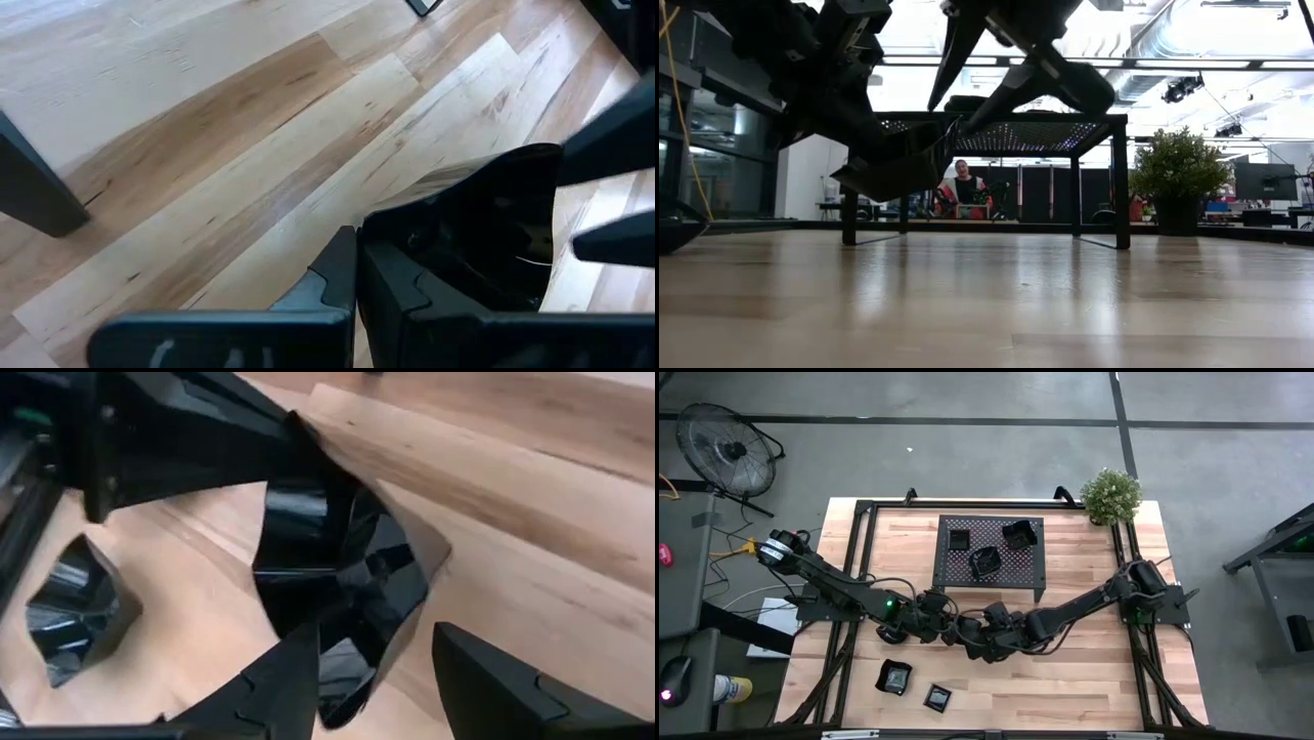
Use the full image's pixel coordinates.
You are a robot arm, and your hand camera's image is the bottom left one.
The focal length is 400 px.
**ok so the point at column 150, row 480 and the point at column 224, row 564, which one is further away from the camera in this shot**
point at column 224, row 564

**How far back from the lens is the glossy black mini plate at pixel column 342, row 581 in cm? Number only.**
14.7

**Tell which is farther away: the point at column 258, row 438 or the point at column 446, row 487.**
point at column 446, row 487

